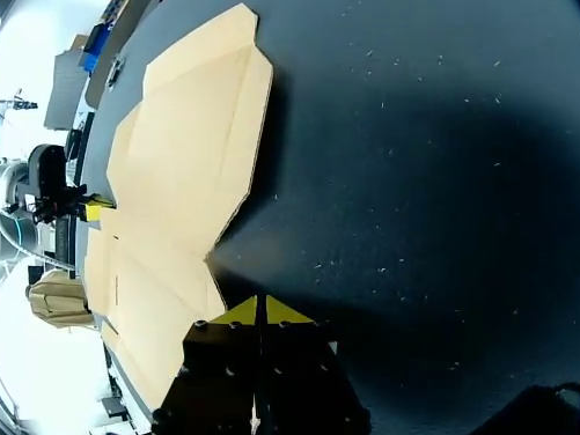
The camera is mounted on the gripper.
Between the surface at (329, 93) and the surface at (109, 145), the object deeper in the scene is the surface at (109, 145).
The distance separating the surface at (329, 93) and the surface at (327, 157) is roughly 3.0 cm.
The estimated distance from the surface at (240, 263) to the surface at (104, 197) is 31.8 cm.
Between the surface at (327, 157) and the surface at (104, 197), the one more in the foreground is the surface at (327, 157).
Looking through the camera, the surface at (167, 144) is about 17.4 cm away.
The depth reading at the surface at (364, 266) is 8.4 cm.
